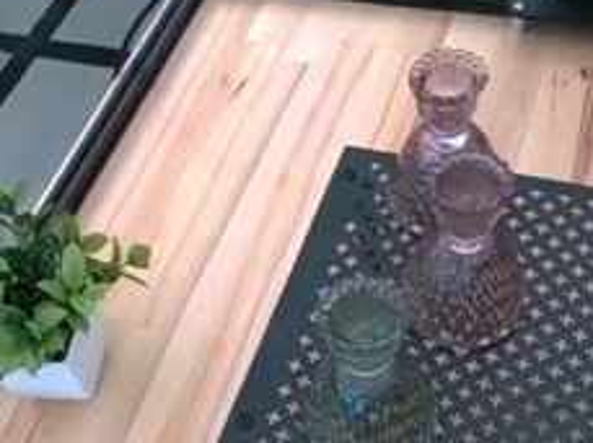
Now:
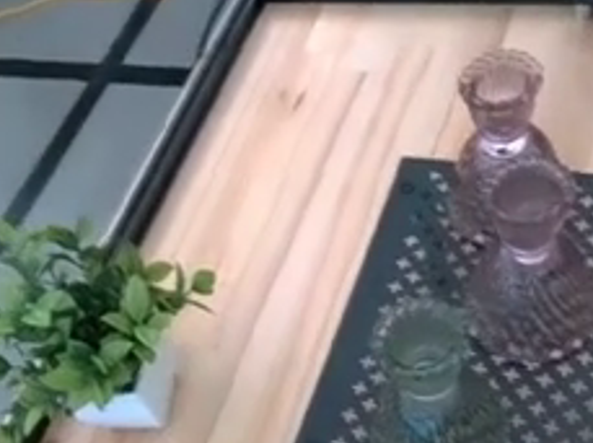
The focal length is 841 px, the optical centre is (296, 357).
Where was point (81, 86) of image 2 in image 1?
[5, 58]
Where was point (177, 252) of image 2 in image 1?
[110, 227]
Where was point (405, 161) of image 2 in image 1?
[348, 150]
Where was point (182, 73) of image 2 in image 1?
[114, 52]
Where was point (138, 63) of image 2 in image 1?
[66, 39]
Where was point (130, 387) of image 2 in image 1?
[61, 355]
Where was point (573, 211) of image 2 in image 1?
[506, 208]
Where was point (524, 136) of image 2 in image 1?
[466, 132]
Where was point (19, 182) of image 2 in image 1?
out of view
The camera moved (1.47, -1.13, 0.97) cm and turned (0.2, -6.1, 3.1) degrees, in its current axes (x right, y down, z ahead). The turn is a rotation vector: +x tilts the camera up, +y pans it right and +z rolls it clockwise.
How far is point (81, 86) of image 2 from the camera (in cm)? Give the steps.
In image 1: (5, 58)
Lens distortion: small
With the camera's turn undone = (5, 58) rotated by (-0.2, 6.1, -3.1) degrees = (87, 84)
Parallax in x = 87 − 81 = 6 px, too small to triangulate
Depth ≈ 224.8 cm
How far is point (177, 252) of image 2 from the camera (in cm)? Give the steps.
In image 1: (110, 227)
Lens distortion: small
With the camera's turn undone = (110, 227) rotated by (-0.2, 6.1, -3.1) degrees = (196, 240)
Parallax in x = 196 − 177 = 19 px
Pixels from centre = 196 − 296 = -100 px
Depth = (focal length × move right − pixels from centre × move ahead) / parallax = (841 × 1.47 − (-100) × 0.97) / 19 = (1236.27 − (-97)) / 19 = 1333.27 / 19 = 70.2 cm
